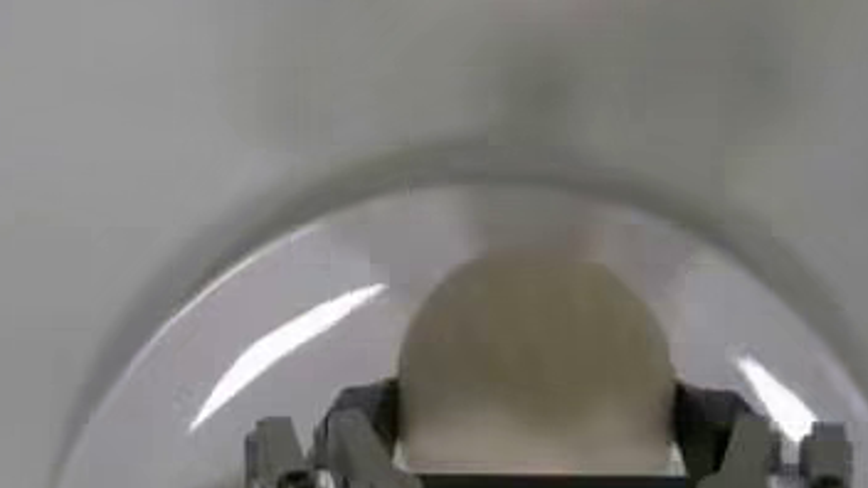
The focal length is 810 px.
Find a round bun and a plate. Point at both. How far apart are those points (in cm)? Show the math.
Round bun: pixel (528, 356), depth ≈ 22.4 cm
Plate: pixel (193, 393), depth ≈ 29.3 cm
Difference across the image ≈ 12.2 cm
Depth difference = 29.3 - 22.4 = 6.9 cm
Total distance = sqrt(difference across the image^2 + depth difference^2) = sqrt(12.2^2 + 6.9^2) = 14.0 cm
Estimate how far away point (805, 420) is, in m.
0.30
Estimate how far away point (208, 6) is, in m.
0.32
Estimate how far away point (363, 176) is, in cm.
31.8
